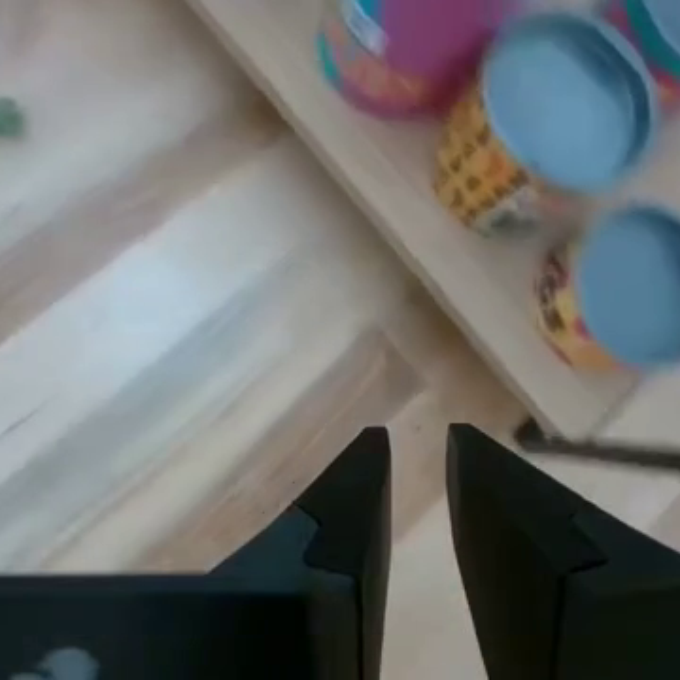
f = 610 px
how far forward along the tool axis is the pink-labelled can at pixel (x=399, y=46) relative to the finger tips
roughly 13.2 cm

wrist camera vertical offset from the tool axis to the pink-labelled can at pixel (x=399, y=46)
up by 8.1 cm

